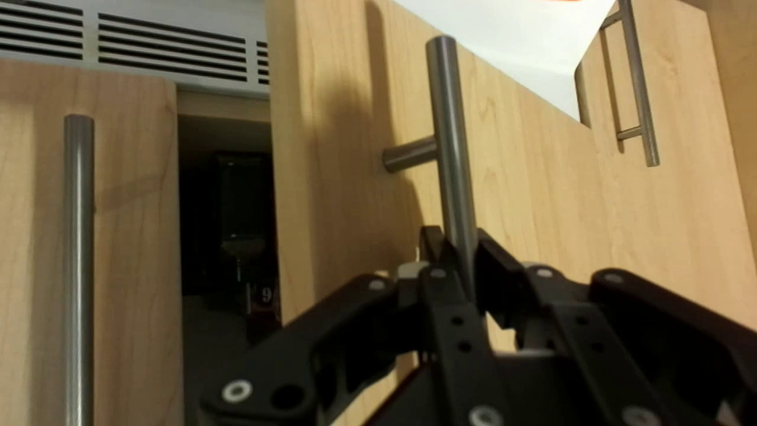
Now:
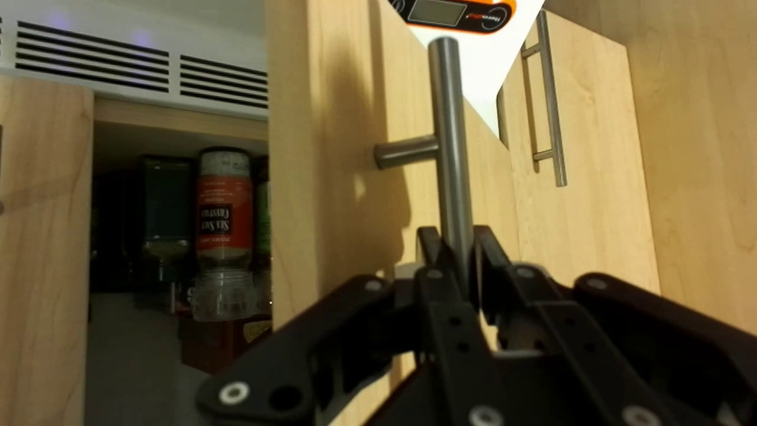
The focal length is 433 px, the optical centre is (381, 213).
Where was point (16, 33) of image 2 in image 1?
[98, 26]
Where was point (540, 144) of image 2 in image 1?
[624, 122]
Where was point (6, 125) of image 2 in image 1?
[96, 121]
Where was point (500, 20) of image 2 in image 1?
out of view
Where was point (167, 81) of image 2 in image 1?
[245, 70]
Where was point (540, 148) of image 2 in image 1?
[624, 126]
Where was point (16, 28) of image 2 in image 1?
[97, 21]
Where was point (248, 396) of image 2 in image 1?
on the gripper
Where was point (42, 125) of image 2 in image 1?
[128, 120]
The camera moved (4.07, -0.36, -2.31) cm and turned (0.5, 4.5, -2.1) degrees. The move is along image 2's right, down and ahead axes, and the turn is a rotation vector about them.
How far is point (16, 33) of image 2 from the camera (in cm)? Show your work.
In image 1: (98, 26)
Lens distortion: small
With the camera's turn undone = (98, 26) rotated by (-0.5, -4.5, 2.1) degrees = (56, 9)
Parallax in x = 56 − 16 = 40 px
Pixels from centre = 56 − 381 = -325 px
Depth = (focal length × move right − pixels from centre × move ahead) / parallax = (433 × 4.07 − (-325) × (-2.31)) / 40 = (1762.31 − 750.75) / 40 = 1011.56 / 40 = 25.3 cm
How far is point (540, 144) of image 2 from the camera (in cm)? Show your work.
In image 1: (624, 122)
Lens distortion: small
With the camera's turn undone = (624, 122) rotated by (-0.5, -4.5, 2.1) degrees = (584, 137)
Parallax in x = 584 − 540 = 44 px
Pixels from centre = 584 − 381 = 203 px
Depth = (focal length × move right − pixels from centre × move ahead) / parallax = (433 × 4.07 − 203 × (-2.31)) / 44 = (1762.31 − (-468.93)) / 44 = 2231.24 / 44 = 50.7 cm
